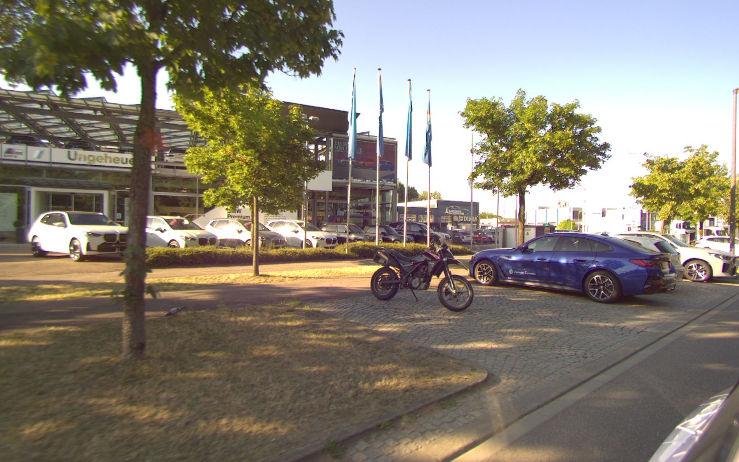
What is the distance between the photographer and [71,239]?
13597 millimetres

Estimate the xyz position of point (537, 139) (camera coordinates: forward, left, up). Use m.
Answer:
(18.79, -7.78, 4.07)

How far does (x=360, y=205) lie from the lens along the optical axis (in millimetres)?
37828

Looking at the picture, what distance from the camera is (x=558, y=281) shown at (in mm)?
9464

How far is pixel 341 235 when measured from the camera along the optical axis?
72.2 feet

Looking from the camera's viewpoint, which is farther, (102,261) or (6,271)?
(102,261)

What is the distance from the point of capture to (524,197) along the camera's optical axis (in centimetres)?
1997

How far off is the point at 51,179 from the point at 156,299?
19.6m

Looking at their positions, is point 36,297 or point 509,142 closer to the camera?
point 36,297

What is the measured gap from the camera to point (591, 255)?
8.94m

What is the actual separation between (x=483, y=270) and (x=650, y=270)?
3.78 meters

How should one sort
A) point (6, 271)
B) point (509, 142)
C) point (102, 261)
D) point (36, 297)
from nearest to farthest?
point (36, 297), point (6, 271), point (102, 261), point (509, 142)

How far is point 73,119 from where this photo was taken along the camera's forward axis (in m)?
27.8

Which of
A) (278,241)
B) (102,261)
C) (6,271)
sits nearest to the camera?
(6,271)

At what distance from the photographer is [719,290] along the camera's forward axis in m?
11.0

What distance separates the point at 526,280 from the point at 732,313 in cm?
380

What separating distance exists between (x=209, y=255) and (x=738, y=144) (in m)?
23.3

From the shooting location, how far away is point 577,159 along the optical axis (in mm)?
18056

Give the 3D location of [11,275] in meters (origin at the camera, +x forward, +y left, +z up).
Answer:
(9.82, 8.77, -1.05)

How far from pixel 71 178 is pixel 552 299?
24332 millimetres

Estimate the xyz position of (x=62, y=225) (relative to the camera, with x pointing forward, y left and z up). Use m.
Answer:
(13.88, 10.61, 0.19)

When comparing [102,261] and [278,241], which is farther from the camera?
[278,241]

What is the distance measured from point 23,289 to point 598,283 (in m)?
11.9
